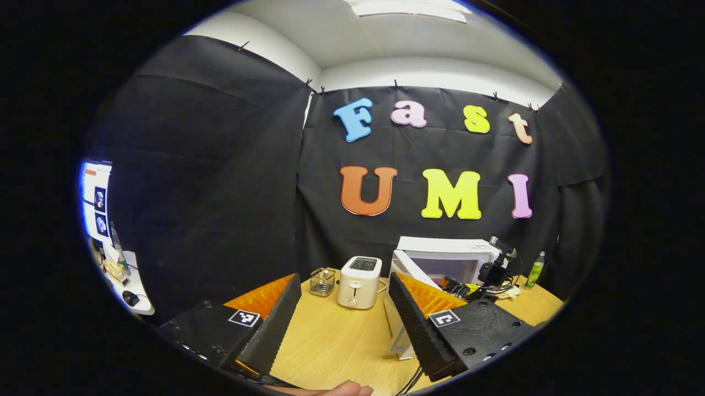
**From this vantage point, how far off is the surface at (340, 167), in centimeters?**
96.7

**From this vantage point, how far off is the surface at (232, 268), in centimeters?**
62.6

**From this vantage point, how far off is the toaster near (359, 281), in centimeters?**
45.5

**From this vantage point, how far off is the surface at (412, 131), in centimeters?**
88.5

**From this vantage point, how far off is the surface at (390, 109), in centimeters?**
92.8

